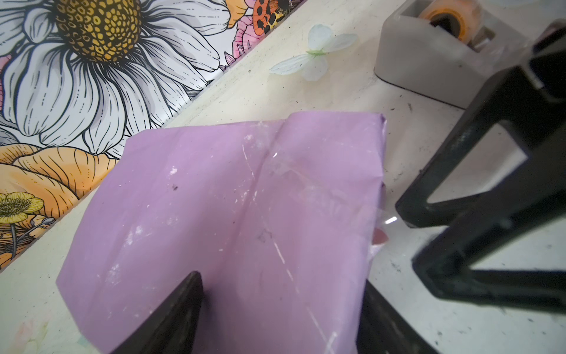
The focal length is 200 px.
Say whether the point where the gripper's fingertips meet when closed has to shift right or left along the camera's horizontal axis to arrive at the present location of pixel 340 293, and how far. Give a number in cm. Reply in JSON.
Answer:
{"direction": "right", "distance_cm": 2.2}

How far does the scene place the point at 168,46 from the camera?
0.980ft

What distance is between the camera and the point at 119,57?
272mm

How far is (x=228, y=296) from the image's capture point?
8.3 centimetres

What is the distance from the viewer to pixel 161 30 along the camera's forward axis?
28.4 cm

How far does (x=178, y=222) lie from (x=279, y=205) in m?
0.064

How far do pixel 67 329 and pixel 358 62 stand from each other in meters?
0.415

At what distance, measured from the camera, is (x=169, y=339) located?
2.64 inches

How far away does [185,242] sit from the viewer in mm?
110

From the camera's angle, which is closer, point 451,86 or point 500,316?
point 500,316

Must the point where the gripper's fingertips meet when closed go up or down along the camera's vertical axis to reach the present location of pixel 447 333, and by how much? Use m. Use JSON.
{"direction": "down", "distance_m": 0.035}

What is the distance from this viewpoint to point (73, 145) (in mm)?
295

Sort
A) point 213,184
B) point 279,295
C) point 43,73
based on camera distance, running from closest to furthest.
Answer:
point 279,295
point 213,184
point 43,73

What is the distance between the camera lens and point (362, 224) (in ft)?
0.250

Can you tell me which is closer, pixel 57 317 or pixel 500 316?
pixel 500 316

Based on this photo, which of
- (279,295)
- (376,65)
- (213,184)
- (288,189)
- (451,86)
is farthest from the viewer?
(376,65)

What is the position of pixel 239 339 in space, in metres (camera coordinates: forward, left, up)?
(0.074, 0.014, -0.059)

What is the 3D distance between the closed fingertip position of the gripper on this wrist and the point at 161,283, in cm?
5.8

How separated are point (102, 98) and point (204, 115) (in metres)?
0.146

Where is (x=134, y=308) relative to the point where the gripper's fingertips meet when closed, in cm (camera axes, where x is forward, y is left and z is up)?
(0.5, 6.9, -1.3)

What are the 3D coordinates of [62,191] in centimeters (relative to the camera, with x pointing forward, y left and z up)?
(31.8, 34.2, -3.2)

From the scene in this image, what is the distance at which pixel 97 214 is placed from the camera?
0.149m

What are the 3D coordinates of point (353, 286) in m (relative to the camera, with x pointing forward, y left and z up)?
(0.067, -0.026, -0.037)

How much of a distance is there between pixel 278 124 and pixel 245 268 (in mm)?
76

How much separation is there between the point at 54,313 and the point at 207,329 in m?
0.269

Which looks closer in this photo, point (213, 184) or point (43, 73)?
point (213, 184)

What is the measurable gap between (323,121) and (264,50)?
0.269 m
